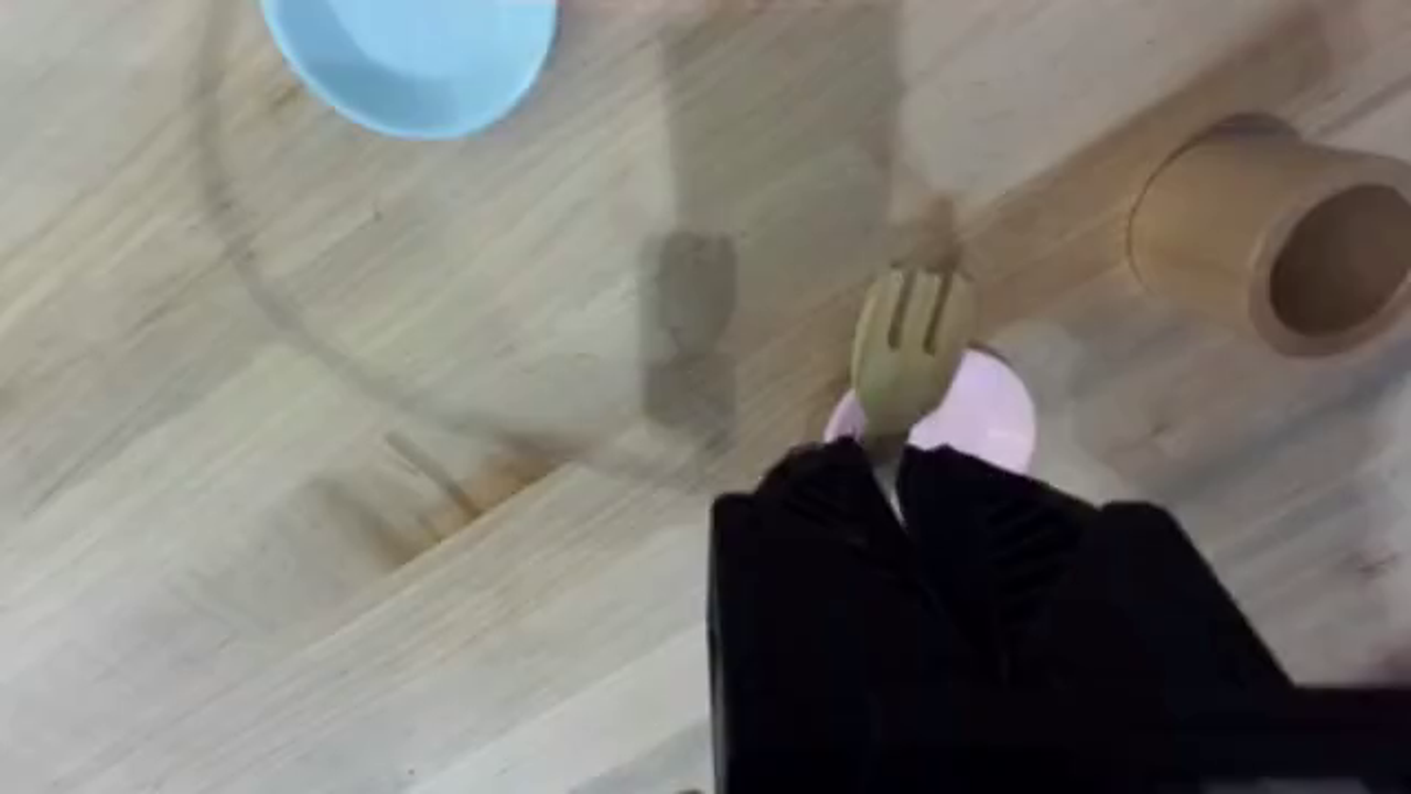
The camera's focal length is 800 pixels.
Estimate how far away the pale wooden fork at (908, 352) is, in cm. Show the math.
Real size ≈ 4.1 cm
Opposite edges: (890, 436), (927, 268)
Apparent size = √((927 - 890)² + (436 - 268)²) = 172 px
Distance = focal length · real size / apparent size = 800 · 4.1 / 172 = 19.1 cm
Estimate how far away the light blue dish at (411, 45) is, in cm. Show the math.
Real size ≈ 6.7 cm
Opposite edges: (294, 70), (539, 70)
Apparent size = 539 - 294 = 245 px
Distance = focal length · real size / apparent size = 800 · 6.7 / 245 = 21.9 cm
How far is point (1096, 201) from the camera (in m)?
0.272
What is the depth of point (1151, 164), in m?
0.269
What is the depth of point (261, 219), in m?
0.248
